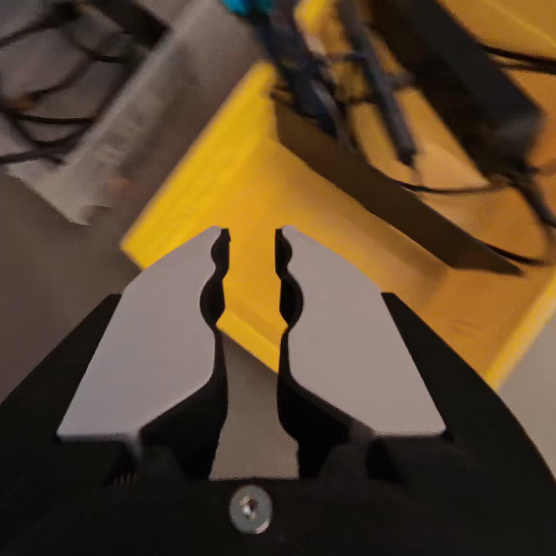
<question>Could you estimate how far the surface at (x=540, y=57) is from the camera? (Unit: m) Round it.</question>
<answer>0.25</answer>
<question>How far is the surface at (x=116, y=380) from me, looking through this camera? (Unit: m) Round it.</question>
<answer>0.07</answer>
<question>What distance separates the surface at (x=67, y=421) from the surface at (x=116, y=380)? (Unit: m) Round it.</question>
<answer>0.01</answer>
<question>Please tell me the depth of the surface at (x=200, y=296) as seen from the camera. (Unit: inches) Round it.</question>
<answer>4</answer>
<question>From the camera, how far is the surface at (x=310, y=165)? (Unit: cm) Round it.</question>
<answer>31</answer>
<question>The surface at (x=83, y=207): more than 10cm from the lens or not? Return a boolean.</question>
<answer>True</answer>
